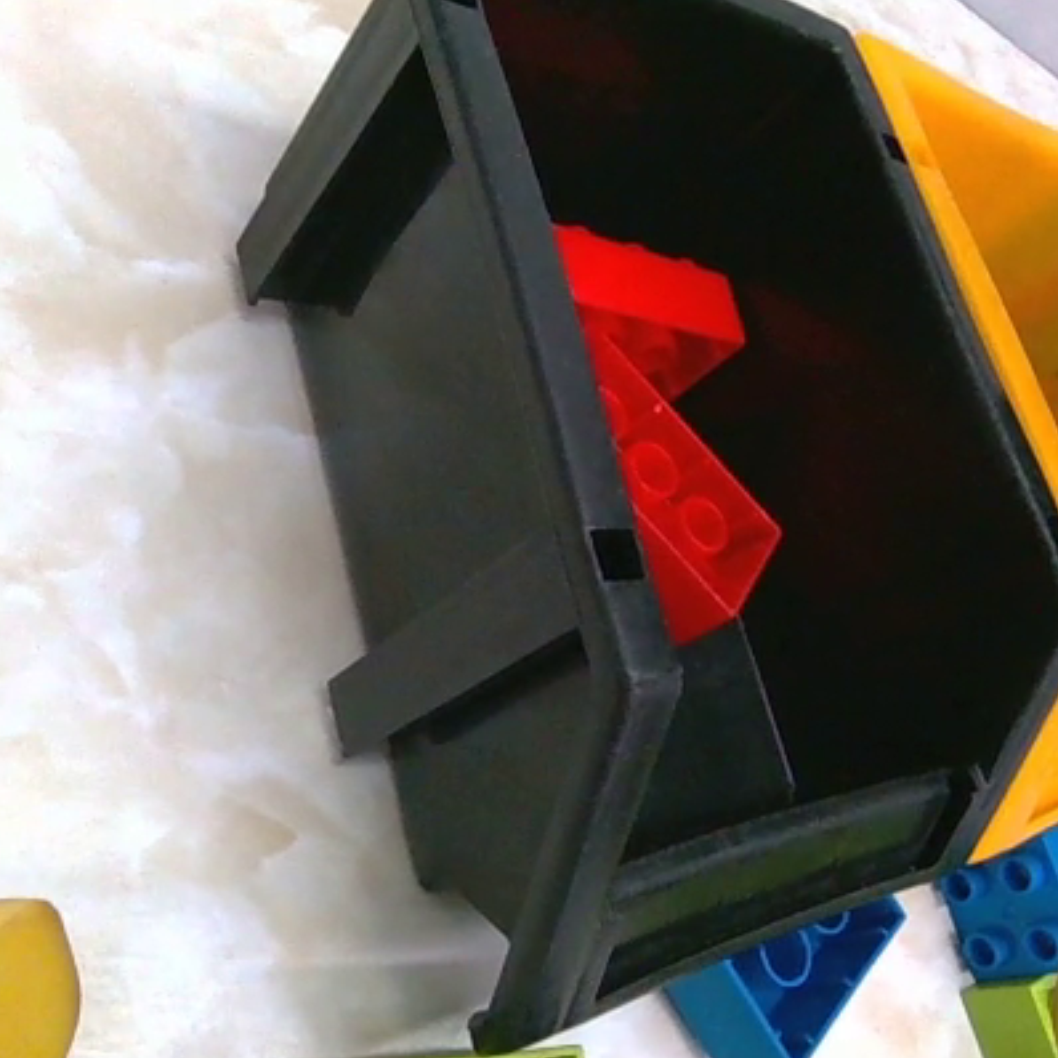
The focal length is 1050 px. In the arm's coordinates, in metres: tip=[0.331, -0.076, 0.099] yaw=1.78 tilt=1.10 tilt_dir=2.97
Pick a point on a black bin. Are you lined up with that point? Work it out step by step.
Black bin: pixel (700, 772)
Where the gripper would land if lowered vertically: (222, 1041)
Error right in the picture ≈ 0.093 m
Error up in the picture ≈ 0.060 m
Picture right, in the arm's axes = (cos(yaw), sin(yaw)) = (cos(1.78), sin(1.78)) = (-0.208, 0.978)
Picture up, in the arm's axes = (-sin(yaw), cos(yaw)) = (-0.978, -0.208)
Move = error right × picture right + error up × picture up = 0.093 × (-0.208, 0.978) + 0.060 × (-0.978, -0.208) = (-0.078, 0.078) m
Goal = tip + move = (0.331, -0.076) + (-0.078, 0.078) = (0.253, 0.002) m
Distance to move = √((-0.078)² + 0.078²) = 0.110 m
Lined up (within 0.02 m)? 0.110 ≥ 0.02, so no
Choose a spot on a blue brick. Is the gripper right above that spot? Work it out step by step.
Blue brick: pixel (1019, 902)
Where the gripper would land if lowered vertically: (222, 1041)
Error right in the picture ≈ 0.179 m
Error up in the picture ≈ 0.041 m
Picture right, in the arm's axes = (cos(yaw), sin(yaw)) = (cos(1.78), sin(1.78)) = (-0.208, 0.978)
Picture up, in the arm's axes = (-sin(yaw), cos(yaw)) = (-0.978, -0.208)
Move = error right × picture right + error up × picture up = 0.179 × (-0.208, 0.978) + 0.041 × (-0.978, -0.208) = (-0.077, 0.167) m
Goal = tip + move = (0.331, -0.076) + (-0.077, 0.167) = (0.254, 0.091) m
Distance to move = √((-0.077)² + 0.167²) = 0.184 m
Lined up (within 0.02 m)? 0.184 ≥ 0.02, so no
